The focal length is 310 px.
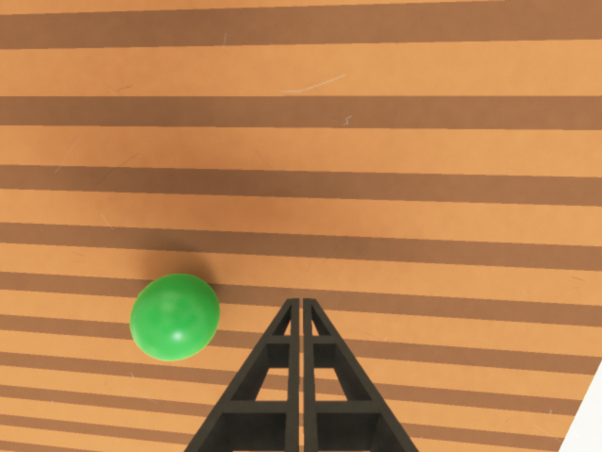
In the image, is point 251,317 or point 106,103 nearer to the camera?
point 106,103

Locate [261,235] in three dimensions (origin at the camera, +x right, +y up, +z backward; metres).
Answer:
(-0.015, -0.004, -0.120)

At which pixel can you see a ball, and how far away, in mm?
(175, 317), 103 mm

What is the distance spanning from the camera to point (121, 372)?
0.512 ft

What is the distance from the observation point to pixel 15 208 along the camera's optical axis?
0.13 metres

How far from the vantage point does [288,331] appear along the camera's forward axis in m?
0.14

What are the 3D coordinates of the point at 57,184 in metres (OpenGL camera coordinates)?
(-0.095, 0.016, -0.120)

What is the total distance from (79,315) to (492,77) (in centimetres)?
18.9

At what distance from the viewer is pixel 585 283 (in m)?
0.11

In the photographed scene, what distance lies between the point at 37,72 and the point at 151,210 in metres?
0.06

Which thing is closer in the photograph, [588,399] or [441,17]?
[441,17]

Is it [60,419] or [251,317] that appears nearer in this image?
[251,317]

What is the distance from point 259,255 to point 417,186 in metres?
0.06

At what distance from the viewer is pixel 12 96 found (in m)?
0.11

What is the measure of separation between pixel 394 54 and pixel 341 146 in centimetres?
3.1

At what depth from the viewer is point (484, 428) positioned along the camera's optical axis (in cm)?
14.5

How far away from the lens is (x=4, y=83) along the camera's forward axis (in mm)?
108

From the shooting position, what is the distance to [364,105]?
9.9 centimetres
